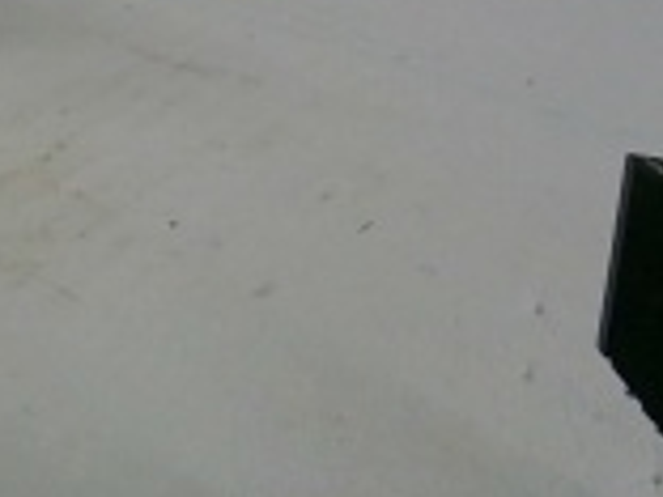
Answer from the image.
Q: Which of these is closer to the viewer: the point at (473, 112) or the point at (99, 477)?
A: The point at (99, 477).
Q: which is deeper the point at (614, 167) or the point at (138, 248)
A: The point at (614, 167).
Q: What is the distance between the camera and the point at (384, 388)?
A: About 177 mm.
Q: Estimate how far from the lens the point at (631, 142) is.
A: About 251 mm.
